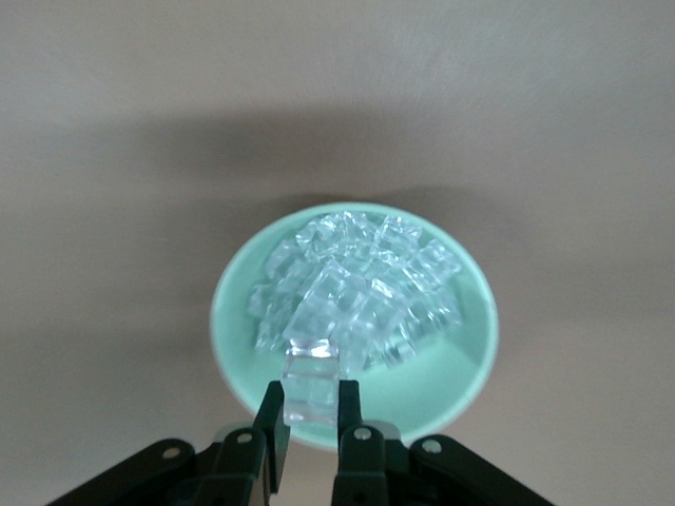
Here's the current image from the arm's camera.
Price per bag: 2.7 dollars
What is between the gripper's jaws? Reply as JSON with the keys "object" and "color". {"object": "ice-like block", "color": "clear"}
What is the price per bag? 2.7 dollars
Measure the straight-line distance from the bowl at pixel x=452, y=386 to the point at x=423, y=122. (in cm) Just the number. 13.7
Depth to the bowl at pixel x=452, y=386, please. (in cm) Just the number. 21.0
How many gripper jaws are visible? Two gripper jaws are visible.
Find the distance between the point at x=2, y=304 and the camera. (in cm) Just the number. 26.5
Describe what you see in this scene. A round, pale green dish sits on a plain greyish-beige surface, with a pile of clear, ice-like cubes in it. A black two-jawed gripper reaches in from the bottom of the view, with a clear block between its tips. Soft shadows fall across the surface behind the dish.
